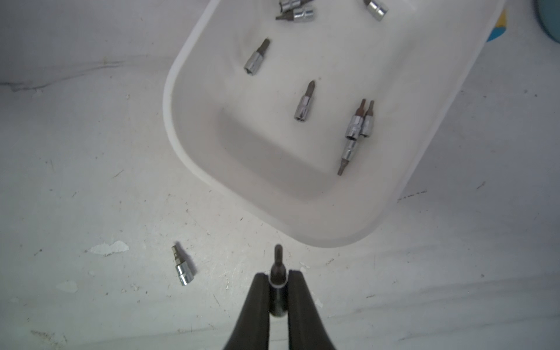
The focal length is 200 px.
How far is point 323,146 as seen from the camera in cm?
19.2

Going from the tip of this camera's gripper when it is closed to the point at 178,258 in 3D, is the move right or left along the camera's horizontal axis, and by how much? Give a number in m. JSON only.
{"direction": "left", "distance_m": 0.090}

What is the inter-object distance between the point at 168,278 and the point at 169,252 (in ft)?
0.075

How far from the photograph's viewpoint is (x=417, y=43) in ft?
0.628

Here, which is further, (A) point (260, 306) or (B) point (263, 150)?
(B) point (263, 150)

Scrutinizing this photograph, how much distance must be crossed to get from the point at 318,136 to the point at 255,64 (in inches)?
3.35

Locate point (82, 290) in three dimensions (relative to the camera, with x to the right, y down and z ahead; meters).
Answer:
(-0.179, 0.103, 0.181)

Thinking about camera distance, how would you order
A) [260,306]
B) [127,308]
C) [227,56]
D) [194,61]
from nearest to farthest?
[260,306] → [194,61] → [227,56] → [127,308]

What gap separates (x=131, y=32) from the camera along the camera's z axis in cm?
18.0

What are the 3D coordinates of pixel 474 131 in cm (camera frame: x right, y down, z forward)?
(21.0, -3.9, 20.8)

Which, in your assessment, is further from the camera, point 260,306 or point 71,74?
point 71,74

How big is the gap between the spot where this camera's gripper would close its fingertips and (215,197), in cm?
11.4

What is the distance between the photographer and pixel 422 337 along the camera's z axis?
0.207 metres

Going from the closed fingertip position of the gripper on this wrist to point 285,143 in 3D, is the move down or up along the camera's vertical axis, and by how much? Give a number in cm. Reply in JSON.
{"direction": "up", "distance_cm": 7.6}

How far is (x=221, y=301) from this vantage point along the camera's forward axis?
190 millimetres

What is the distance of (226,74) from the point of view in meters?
0.174

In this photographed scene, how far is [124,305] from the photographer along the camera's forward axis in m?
0.184

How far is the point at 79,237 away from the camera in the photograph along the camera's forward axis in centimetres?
18.0

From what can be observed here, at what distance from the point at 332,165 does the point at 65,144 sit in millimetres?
247

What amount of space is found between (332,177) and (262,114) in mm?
89

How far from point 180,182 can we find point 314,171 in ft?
0.421

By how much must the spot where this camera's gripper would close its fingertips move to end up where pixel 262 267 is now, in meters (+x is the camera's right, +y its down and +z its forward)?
(-0.015, 0.037, 0.097)

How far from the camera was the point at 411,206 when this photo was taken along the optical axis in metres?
0.204

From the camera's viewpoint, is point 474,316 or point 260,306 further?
point 474,316

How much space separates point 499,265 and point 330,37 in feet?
0.950

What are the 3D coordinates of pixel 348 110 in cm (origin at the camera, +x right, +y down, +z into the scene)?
(7.1, -5.6, 19.3)

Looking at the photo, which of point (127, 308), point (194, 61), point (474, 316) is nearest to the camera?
point (194, 61)
